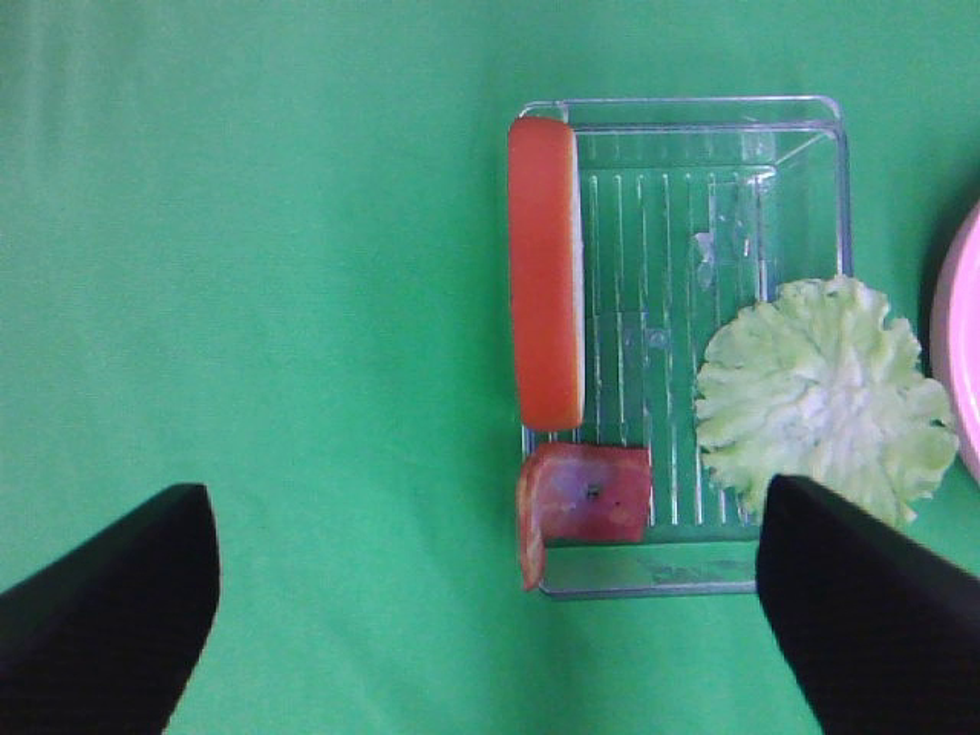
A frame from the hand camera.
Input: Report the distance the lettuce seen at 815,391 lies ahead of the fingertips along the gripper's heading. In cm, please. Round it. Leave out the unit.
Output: 19
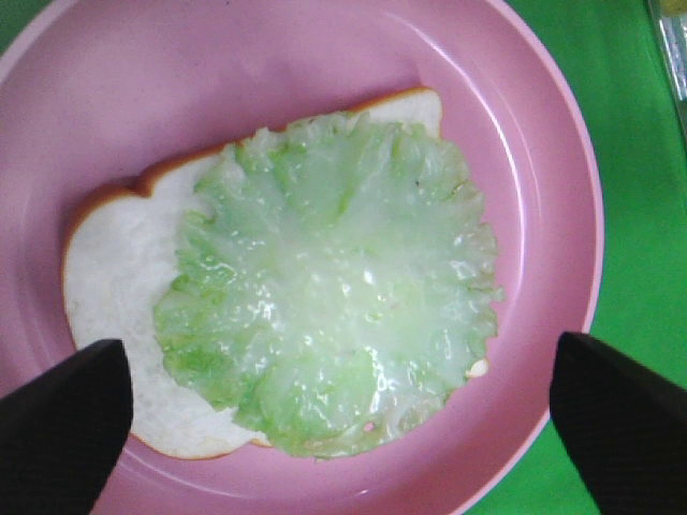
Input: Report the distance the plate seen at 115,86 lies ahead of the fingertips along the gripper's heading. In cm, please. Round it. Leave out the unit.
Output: 6
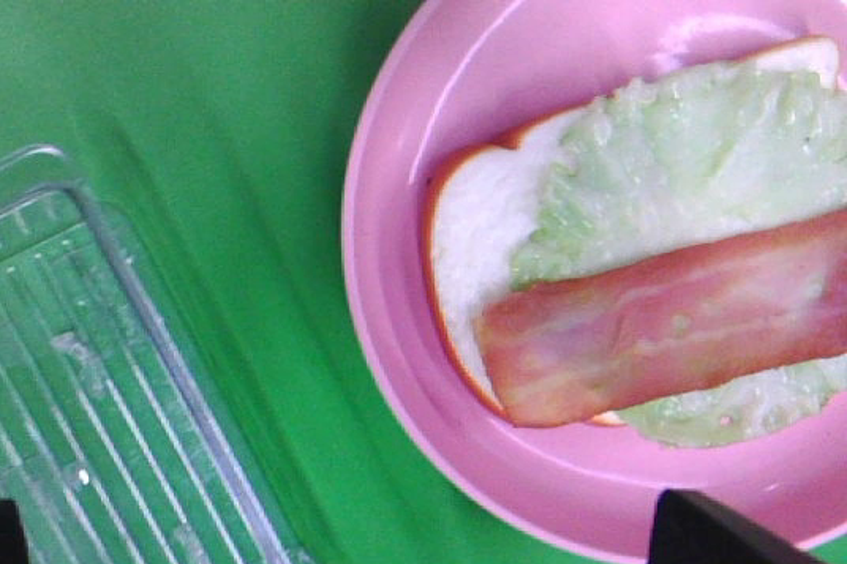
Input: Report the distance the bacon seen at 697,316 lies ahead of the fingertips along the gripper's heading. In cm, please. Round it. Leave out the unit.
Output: 12
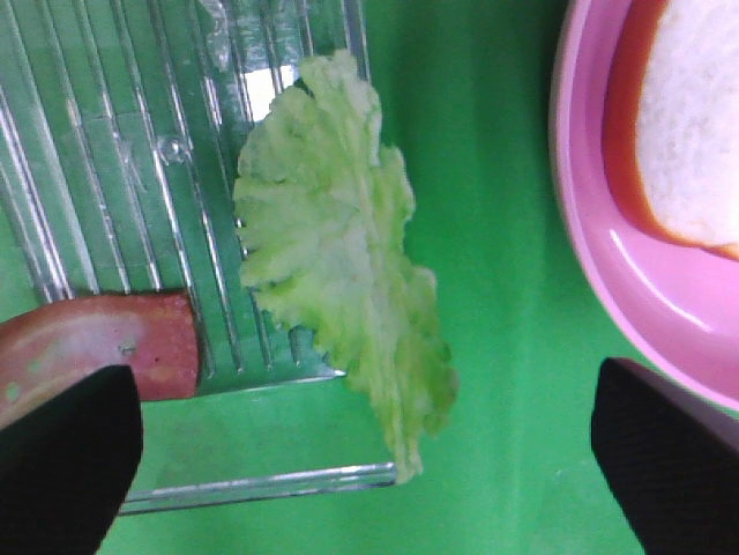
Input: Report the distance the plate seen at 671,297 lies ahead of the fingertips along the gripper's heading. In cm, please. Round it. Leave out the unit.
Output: 7
